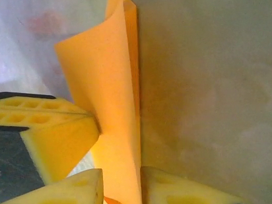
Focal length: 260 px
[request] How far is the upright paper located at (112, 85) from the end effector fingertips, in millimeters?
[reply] 40 mm
